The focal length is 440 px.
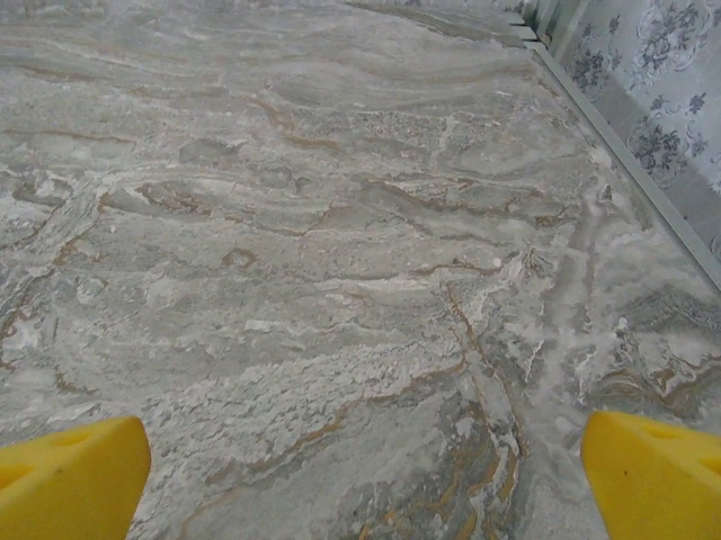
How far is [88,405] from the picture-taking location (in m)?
0.156

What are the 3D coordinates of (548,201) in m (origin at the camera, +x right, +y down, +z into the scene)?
(0.106, -0.039, 0.249)

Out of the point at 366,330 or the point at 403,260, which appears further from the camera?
the point at 403,260

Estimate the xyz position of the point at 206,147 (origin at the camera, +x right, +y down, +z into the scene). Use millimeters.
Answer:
(-86, -68, 243)

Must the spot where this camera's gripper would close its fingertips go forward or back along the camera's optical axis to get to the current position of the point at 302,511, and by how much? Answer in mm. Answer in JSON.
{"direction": "forward", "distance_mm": 51}

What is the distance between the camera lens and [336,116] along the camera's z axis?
0.897 ft

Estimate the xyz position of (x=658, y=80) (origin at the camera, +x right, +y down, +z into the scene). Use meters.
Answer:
(0.229, -0.147, 0.337)

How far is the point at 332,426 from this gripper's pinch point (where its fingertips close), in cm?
7.3

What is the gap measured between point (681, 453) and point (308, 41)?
33.5cm

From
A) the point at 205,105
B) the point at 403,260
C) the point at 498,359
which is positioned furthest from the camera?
the point at 205,105

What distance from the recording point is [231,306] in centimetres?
18.7

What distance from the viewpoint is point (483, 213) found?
238mm

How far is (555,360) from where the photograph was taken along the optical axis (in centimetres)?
18.9

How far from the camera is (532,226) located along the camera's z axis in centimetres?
23.6

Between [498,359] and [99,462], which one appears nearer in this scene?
[99,462]

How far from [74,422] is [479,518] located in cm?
14.4

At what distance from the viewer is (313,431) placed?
16.0 cm

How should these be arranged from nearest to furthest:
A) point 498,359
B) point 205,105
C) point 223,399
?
point 223,399 → point 498,359 → point 205,105

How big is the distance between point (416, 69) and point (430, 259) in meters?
0.174

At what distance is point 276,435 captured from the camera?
158 millimetres

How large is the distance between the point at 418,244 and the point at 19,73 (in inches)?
10.26

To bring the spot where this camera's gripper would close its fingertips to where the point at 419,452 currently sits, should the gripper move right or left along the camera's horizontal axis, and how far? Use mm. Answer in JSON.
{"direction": "right", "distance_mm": 20}

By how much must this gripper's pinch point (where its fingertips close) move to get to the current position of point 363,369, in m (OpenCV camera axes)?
(-0.001, 0.004, 0.084)

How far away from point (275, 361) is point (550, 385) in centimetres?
11.3

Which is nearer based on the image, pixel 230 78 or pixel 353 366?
pixel 353 366

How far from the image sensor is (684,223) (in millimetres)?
250
